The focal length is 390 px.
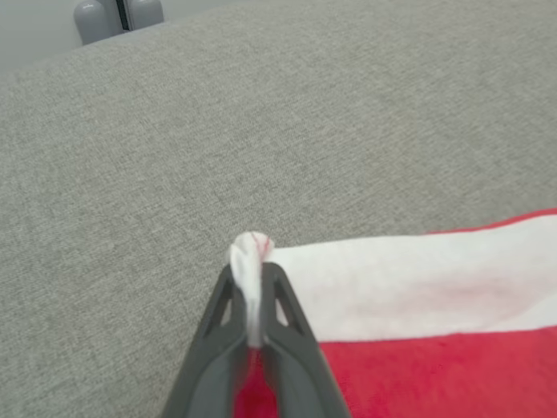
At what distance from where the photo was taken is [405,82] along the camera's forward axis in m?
0.220

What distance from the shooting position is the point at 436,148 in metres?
0.190

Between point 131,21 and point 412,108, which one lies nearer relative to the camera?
point 412,108

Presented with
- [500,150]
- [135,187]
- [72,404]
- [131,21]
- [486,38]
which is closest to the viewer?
[72,404]

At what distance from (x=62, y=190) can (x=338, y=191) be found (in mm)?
116

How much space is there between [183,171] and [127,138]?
0.035 metres

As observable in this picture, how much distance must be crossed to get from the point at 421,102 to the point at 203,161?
0.385 feet

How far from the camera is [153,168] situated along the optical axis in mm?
171

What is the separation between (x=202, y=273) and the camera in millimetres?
141

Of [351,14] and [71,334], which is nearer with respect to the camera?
[71,334]

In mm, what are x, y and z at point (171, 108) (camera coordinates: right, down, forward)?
(-53, -49, 197)

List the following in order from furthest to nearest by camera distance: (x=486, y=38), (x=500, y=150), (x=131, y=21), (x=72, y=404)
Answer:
1. (x=131, y=21)
2. (x=486, y=38)
3. (x=500, y=150)
4. (x=72, y=404)

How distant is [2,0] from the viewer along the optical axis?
436mm

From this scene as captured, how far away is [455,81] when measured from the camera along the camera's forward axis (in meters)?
0.224

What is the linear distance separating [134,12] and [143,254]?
47.4 cm

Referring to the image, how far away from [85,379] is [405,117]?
0.589ft

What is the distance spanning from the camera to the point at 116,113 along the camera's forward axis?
7.62 inches

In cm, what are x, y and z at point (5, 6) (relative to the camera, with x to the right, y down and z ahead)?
(-30.8, -22.8, 44.2)

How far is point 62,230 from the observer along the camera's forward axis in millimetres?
149

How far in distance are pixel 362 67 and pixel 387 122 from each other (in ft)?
0.149

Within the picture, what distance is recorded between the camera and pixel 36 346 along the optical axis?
12.1 centimetres

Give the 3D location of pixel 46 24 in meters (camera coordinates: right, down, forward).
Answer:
(-0.281, -0.224, 0.480)
